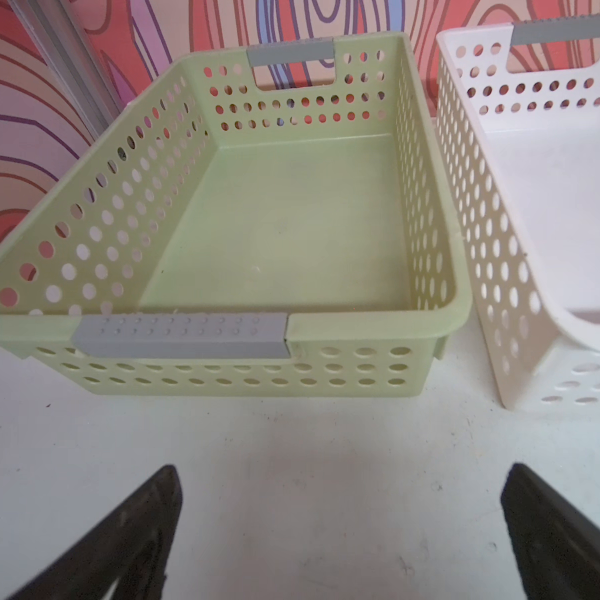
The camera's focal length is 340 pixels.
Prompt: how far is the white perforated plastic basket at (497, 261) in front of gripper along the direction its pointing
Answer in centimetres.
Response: About 8.8 cm.

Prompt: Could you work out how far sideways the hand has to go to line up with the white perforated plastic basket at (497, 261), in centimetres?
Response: Right by 7.6 cm.

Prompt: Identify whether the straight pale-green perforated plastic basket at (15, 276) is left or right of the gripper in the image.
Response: Left.

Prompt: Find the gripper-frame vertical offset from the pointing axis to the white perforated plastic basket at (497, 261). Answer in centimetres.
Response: Up by 2.9 cm.

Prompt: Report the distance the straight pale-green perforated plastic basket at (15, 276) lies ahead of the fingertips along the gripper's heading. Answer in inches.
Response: About 3.3 in.

